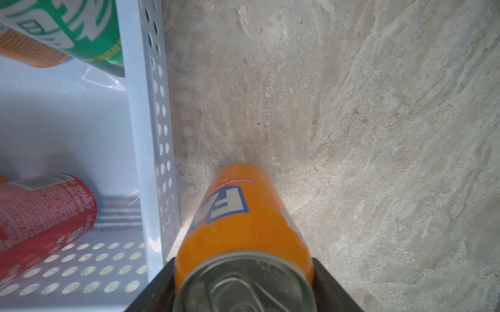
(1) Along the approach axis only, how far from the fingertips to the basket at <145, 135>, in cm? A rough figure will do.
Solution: 3 cm.
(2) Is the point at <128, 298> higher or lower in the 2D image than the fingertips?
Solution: Lower.
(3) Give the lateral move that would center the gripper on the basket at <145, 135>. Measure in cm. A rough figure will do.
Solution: 5 cm to the left.
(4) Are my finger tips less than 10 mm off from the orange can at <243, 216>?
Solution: Nope.
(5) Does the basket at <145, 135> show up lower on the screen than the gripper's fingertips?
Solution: Nope.
